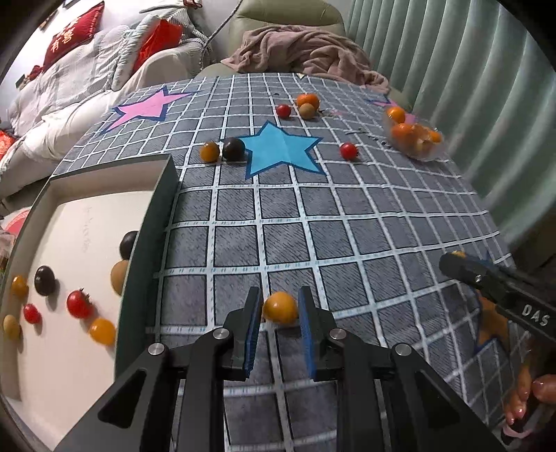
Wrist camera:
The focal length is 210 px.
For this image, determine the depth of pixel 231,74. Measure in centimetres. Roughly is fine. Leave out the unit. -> 63
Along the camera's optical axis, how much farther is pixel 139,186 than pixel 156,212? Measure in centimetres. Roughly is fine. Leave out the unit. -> 4
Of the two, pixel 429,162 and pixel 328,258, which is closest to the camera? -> pixel 328,258
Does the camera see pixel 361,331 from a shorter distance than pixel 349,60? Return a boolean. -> True
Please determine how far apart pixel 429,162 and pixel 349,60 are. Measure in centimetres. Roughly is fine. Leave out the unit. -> 70
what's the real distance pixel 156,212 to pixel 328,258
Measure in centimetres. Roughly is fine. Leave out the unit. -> 14
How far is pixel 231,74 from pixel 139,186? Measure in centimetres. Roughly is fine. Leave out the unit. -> 72
